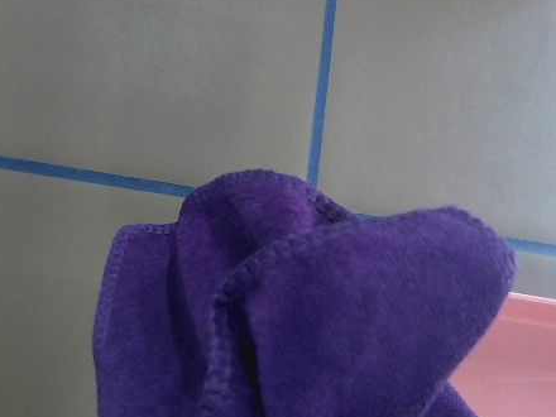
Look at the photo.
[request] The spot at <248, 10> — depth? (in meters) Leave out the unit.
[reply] 0.506
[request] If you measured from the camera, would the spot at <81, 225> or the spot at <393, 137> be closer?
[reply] spot at <81, 225>
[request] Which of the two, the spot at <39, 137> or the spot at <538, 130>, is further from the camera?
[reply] spot at <538, 130>
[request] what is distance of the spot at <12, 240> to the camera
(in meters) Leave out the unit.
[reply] 0.428
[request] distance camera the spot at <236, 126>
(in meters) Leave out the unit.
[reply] 0.490
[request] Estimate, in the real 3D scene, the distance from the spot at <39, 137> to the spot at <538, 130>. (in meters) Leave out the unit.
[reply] 0.451
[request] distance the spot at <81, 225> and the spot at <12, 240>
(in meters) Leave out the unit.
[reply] 0.052
